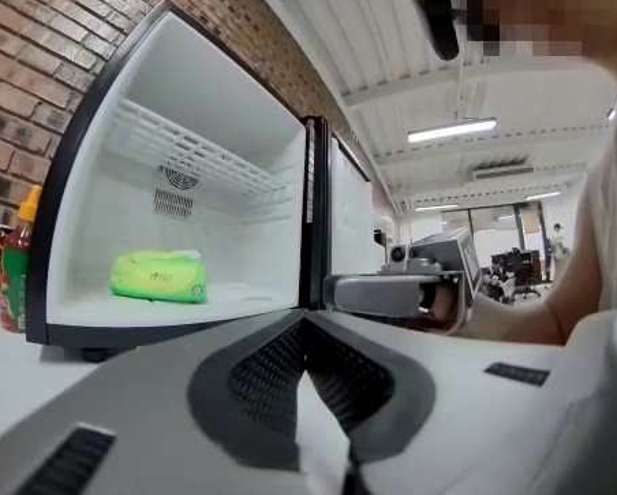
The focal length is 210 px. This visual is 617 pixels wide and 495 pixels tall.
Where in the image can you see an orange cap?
[30,204]

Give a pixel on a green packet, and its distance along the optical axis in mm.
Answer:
[161,276], 240 mm

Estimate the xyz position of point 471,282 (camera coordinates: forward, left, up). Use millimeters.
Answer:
(186, -167, -41)

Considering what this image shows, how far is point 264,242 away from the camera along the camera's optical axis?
0.476 meters

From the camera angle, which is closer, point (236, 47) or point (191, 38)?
point (191, 38)

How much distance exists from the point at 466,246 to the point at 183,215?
490 mm

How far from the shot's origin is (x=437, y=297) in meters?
0.190

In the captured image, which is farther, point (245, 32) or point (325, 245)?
point (245, 32)

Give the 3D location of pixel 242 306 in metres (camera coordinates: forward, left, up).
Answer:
(0.317, 0.102, -0.096)

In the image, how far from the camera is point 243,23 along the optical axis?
0.602 meters

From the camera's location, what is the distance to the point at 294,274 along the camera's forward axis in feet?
1.393

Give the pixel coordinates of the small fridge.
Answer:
(66, 181)

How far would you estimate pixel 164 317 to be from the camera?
20.5cm

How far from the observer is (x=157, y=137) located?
239 mm

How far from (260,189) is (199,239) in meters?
0.184

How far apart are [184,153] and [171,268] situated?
196mm

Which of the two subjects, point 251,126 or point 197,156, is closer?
point 197,156

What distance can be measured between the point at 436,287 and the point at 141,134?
0.431 metres

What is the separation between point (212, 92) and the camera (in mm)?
294

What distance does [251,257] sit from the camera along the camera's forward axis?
49.3 centimetres
